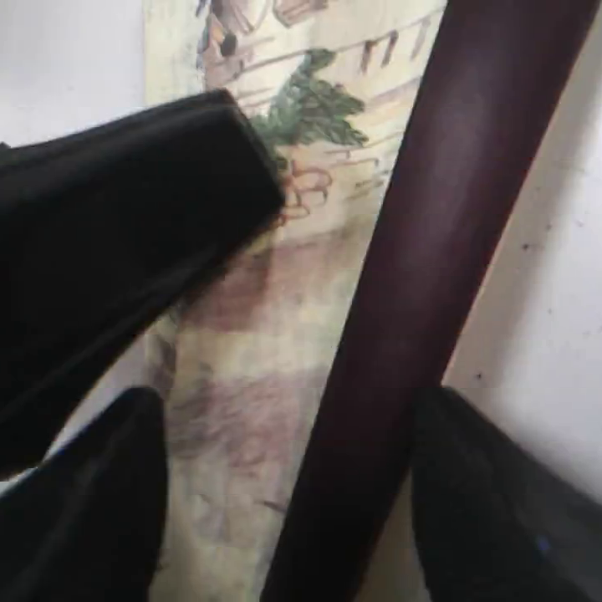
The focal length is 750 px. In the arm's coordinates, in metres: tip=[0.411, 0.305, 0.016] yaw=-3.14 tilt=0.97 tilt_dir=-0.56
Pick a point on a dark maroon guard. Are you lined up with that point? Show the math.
Dark maroon guard: pixel (510, 40)
Spot straight below the gripper: (359, 439)
Offset right in the image ≈ 0.029 m
Offset up in the image ≈ 0.064 m
Image right, in the arm's axes = (cos(yaw), sin(yaw)) = (cos(-3.14), sin(-3.14)) = (-1.000, -0.002)
Image up, in the arm's axes = (-sin(yaw), cos(yaw)) = (0.002, -1.000)
Move = offset right * image right + offset up * image up = 0.029 * (-1.000, -0.002) + 0.064 * (0.002, -1.000) = (-0.029, -0.064) m
New position = tip + move = (0.411, 0.305) + (-0.029, -0.064) = (0.382, 0.241) m
Length of the move = sqrt((-0.029)^2 + (-0.064)^2) = 0.070 m
Lined up (within 0.02 m)? 0.070 >= 0.02, so no
